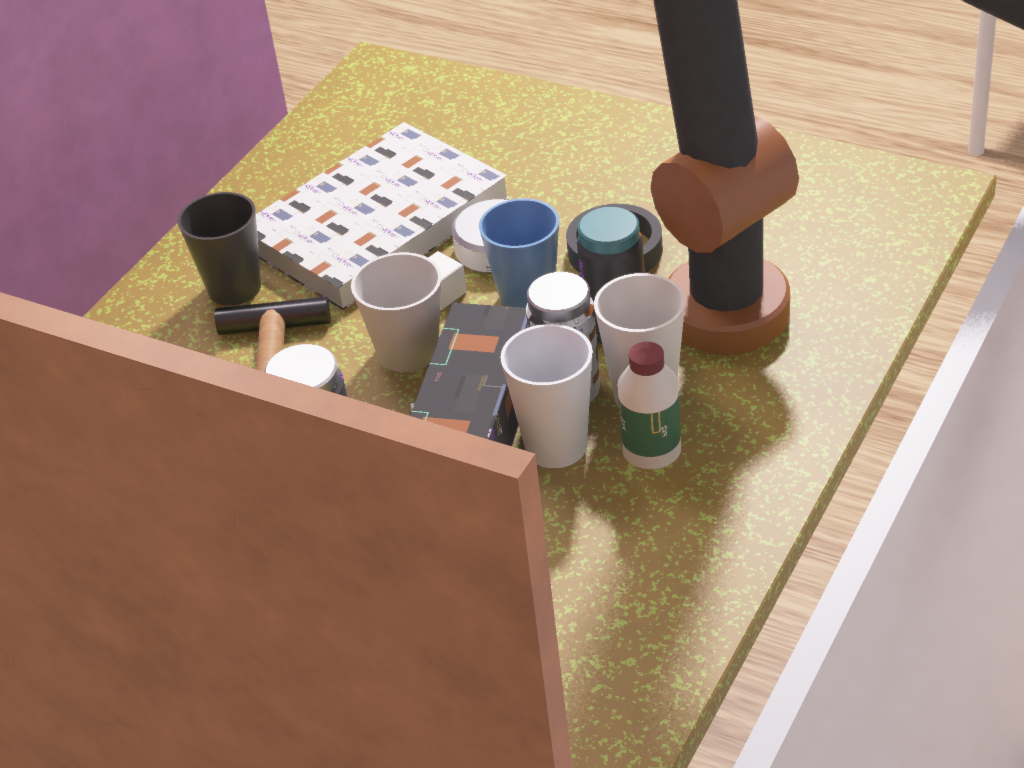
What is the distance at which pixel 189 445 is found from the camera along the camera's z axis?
1100mm

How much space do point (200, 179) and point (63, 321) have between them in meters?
1.171

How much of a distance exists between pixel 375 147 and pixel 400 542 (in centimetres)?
100.8

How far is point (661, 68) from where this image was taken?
143.32 inches

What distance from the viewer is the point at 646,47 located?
3.701 meters

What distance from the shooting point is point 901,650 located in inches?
55.27

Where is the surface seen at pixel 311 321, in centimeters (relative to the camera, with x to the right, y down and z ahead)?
(-19.6, -6.1, 182.3)

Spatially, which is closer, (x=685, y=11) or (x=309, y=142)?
(x=685, y=11)

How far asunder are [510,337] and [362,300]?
0.471 feet

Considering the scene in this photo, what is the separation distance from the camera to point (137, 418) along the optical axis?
1108 millimetres

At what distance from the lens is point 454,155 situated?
1.979 metres

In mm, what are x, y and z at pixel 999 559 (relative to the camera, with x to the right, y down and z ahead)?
(452, 163, 1729)

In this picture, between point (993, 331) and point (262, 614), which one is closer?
point (262, 614)

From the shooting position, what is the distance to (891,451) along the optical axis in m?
2.808

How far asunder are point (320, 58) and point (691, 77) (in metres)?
2.294

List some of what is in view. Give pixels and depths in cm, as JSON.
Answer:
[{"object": "cup", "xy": [405, 326], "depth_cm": 172.4}]

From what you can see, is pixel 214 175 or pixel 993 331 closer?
pixel 993 331

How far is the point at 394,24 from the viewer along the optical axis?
12.648 ft
